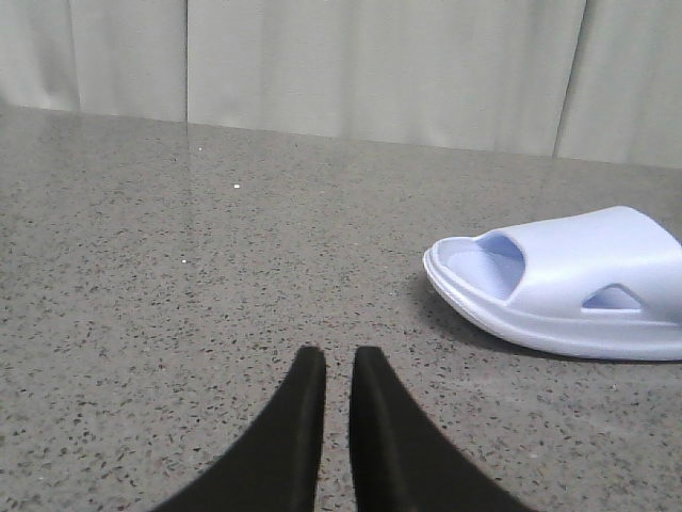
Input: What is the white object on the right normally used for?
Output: It is a slipper, worn on the foot for comfort, usually indoors.
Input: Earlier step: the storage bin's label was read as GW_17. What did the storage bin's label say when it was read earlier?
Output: GW_17
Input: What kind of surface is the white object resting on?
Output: A speckled grey-brown surface
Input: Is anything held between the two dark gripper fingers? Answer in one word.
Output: No
Input: distance camera the slipper at x=566, y=283
A rough figure will do. Use a full sentence.
Output: The range from the camera to the slipper at x=566, y=283 is 0.26 m.
